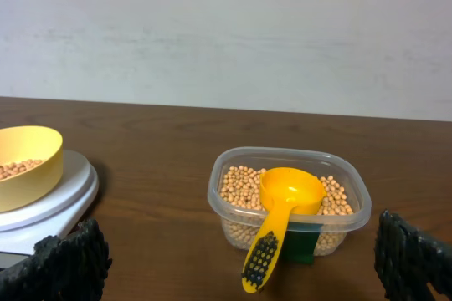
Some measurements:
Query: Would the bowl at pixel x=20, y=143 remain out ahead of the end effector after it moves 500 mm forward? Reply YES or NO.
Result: NO.
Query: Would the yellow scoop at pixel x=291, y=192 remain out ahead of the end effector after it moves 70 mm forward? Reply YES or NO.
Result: YES.
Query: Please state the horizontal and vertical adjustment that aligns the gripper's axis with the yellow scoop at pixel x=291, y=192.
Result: Right: 0.059 m, then down: 0.088 m.
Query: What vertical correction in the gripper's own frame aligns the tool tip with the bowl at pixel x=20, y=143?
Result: Down: 0.061 m.
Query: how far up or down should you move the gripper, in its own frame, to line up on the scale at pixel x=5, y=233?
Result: Down: 0.118 m.
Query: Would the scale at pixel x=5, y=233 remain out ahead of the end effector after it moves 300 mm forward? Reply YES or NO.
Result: NO.
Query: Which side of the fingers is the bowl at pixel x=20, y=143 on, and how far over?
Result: Left: 0.267 m.
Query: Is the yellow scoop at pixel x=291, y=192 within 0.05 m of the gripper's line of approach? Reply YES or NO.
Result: NO.
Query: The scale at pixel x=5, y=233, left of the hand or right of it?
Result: Left.
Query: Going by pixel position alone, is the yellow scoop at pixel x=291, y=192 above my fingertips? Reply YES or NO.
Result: YES.
